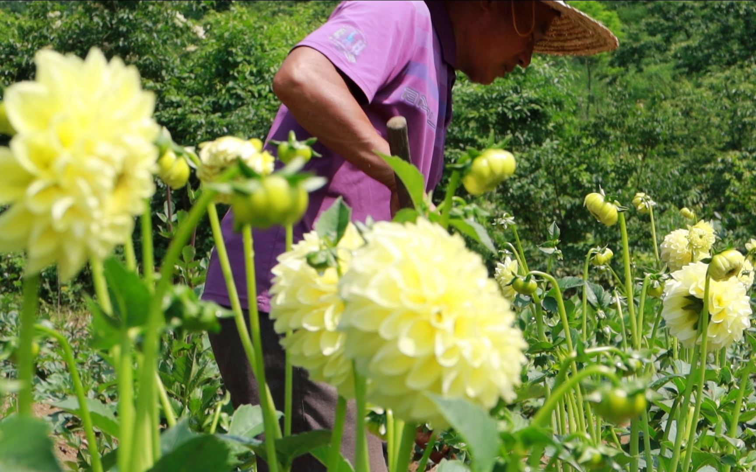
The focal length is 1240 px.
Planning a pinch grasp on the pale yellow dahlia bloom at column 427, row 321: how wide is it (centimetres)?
15 cm
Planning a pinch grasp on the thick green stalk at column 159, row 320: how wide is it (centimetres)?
1 cm
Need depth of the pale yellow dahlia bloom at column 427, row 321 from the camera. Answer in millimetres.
894 mm
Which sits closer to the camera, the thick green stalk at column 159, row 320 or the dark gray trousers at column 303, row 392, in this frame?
the thick green stalk
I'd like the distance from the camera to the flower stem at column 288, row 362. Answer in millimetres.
1020 mm
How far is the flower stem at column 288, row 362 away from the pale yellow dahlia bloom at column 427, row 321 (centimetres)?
17 cm
